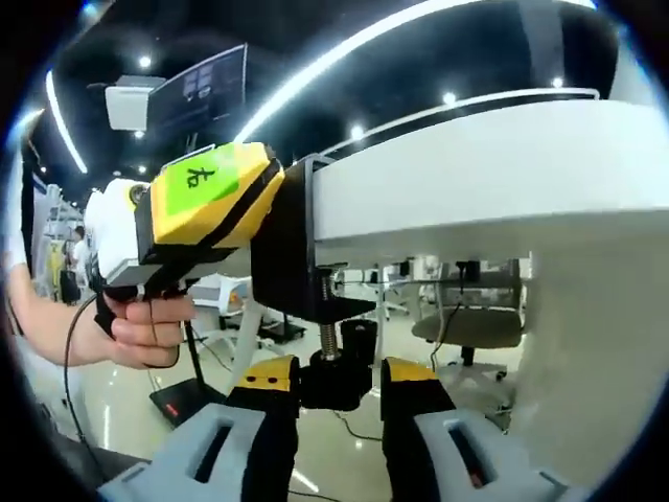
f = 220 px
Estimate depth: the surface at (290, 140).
Roughly 3.611 m from the viewpoint.

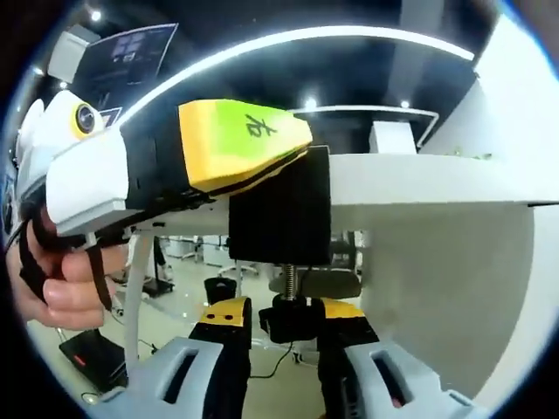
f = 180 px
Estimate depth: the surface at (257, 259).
Roughly 0.082 m from the viewpoint.

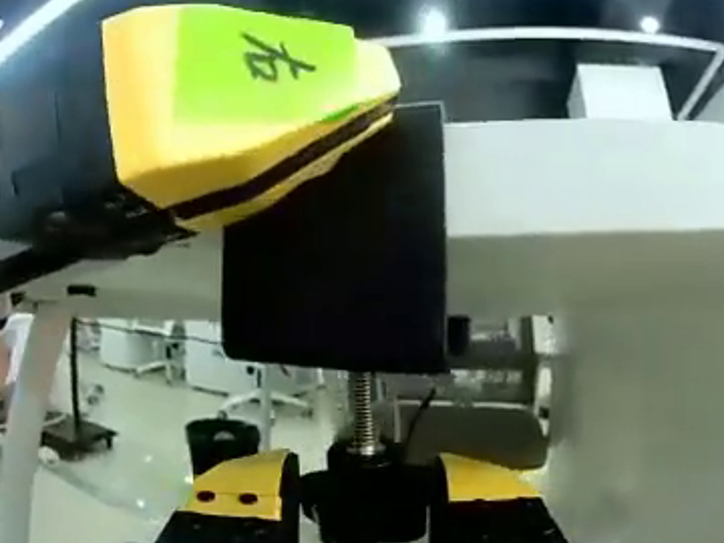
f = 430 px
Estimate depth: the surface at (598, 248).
Roughly 0.083 m from the viewpoint.

